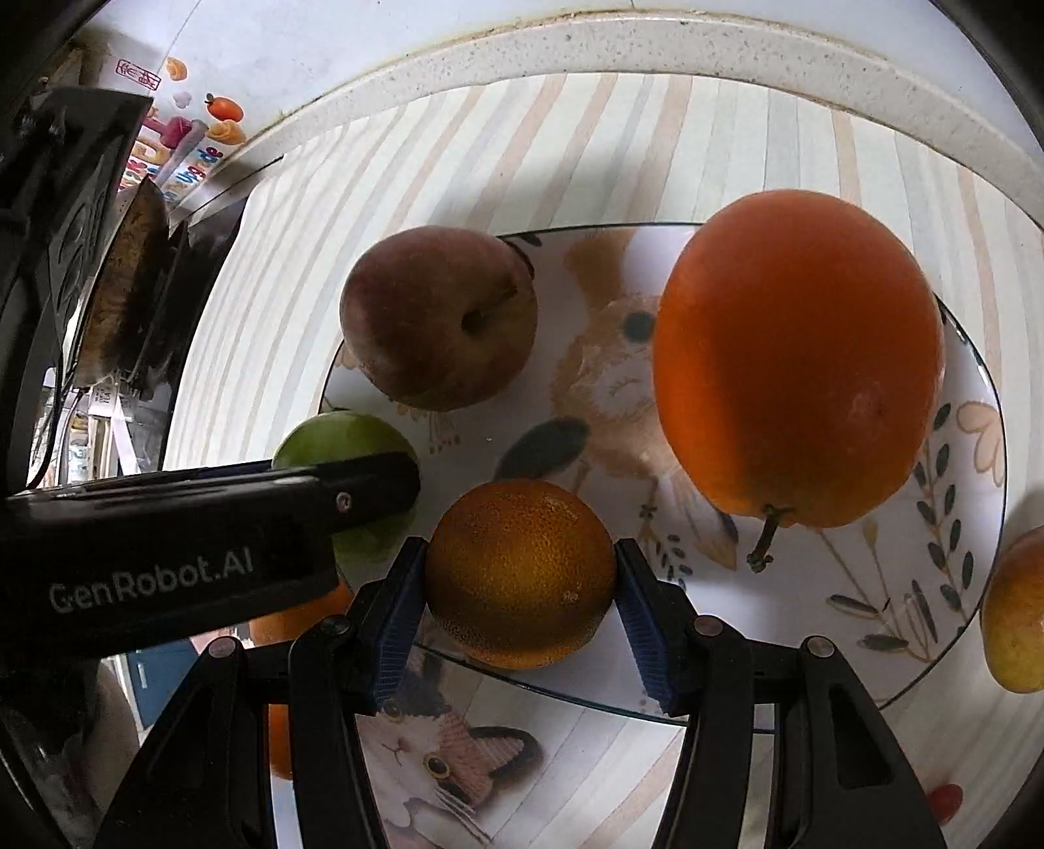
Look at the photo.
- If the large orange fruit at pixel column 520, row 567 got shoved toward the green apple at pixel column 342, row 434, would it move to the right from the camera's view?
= no
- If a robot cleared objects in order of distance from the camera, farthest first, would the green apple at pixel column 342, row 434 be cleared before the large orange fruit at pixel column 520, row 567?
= yes
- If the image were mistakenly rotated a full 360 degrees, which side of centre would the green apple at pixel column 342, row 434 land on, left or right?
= left
